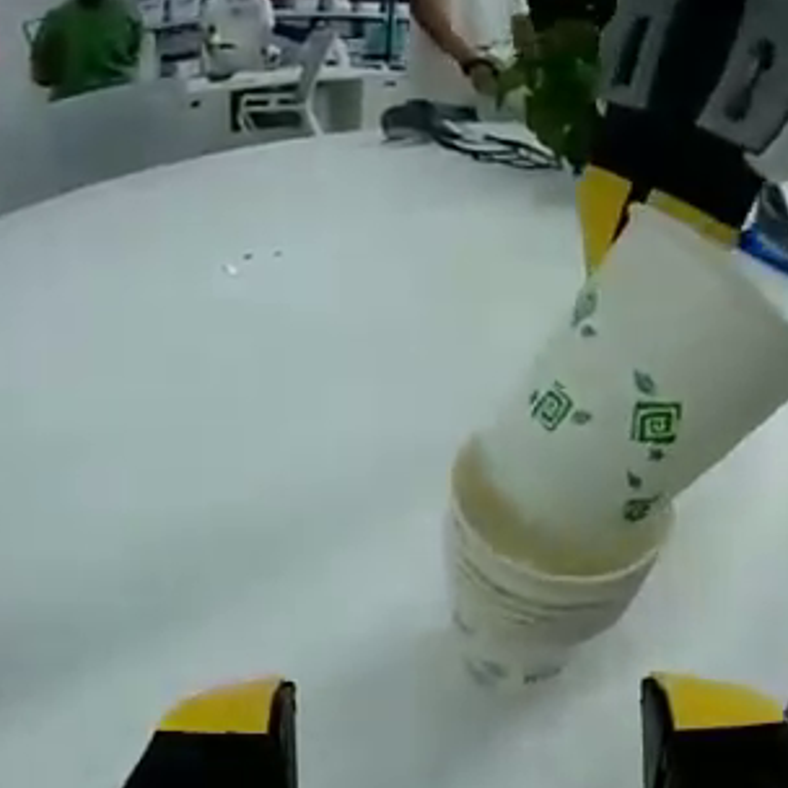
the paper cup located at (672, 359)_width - 2 in
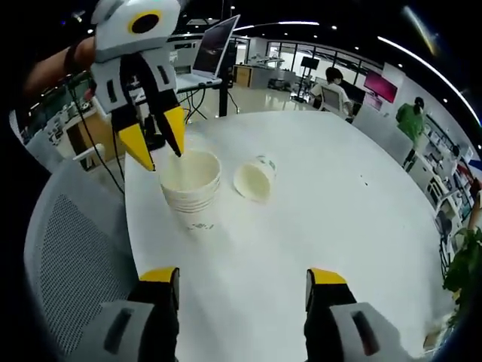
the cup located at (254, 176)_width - 3 in
